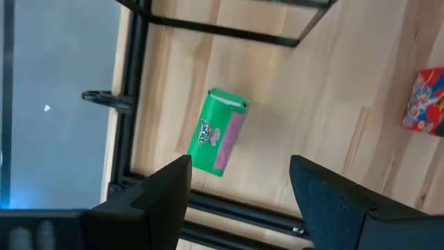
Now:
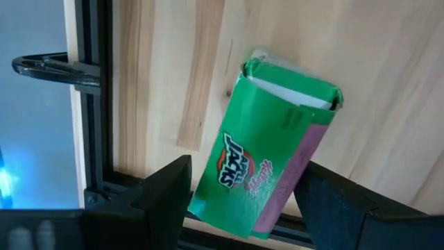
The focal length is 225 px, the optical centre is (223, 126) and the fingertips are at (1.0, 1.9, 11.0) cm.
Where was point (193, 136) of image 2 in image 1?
[187, 145]
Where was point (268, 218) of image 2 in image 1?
[221, 159]
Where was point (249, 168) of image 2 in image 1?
[210, 132]
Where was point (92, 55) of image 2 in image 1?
[128, 90]
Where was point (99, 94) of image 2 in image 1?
[130, 114]
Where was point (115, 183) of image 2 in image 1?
[132, 178]
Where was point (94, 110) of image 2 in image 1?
[124, 125]
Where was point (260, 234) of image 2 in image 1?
[218, 170]
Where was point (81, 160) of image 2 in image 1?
[109, 160]
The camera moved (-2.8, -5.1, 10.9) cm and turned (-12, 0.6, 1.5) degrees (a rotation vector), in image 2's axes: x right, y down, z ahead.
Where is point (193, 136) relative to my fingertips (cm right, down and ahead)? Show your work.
Match in image 1: (187, 145)
Lens distortion: small
Without the rotation = (187, 145) rotated by (12, -0.6, -1.5) degrees = (184, 99)
Shift in y = 99 - 136 = -37 px
Pixels from centre = 99 - 126 = -27 px
Depth = (focal length · move down - pixels from centre · move ahead) / shift = (225 · (-5.1) - (-27) · 10.9) / (-37) = (-1147.5 - (-294.3)) / (-37) = -853.2 / (-37) = 23.1 cm
Right of the camera = (x - centre x) · depth / focal length = (193 - 223) · 23.1 / 225 = -3.1 cm
Down from the camera = (y - centre y) · depth / focal length = (136 - 126) · 23.1 / 225 = 1.0 cm
From the fingertips = (right, down, depth) - fingertips = (-3.1, 1.0, 23.1) - (1.0, 1.9, 11.0) = (-4.1, -0.9, 12.1) cm
Is that point where the fingertips would close? no
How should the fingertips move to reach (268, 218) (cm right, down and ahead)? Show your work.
Match in image 1: (221, 159)
Lens distortion: small
Without the rotation = (221, 159) rotated by (12, -0.6, -1.5) degrees = (219, 112)
Shift in y = 112 - 218 = -106 px
Pixels from centre = 112 - 126 = -14 px
Depth = (focal length · move down - pixels from centre · move ahead) / shift = (225 · (-5.1) - (-14) · 10.9) / (-106) = (-1147.5 - (-152.6)) / (-106) = -994.9 / (-106) = 9.4 cm
Right of the camera = (x - centre x) · depth / focal length = (268 - 223) · 9.4 / 225 = 1.9 cm
Down from the camera = (y - centre y) · depth / focal length = (218 - 126) · 9.4 / 225 = 3.8 cm
From the fingertips = (right, down, depth) - fingertips = (1.9, 3.8, 9.4) - (1.0, 1.9, 11.0) = (0.9, 1.9, -1.6) cm
Is that point where the fingertips would close? maybe
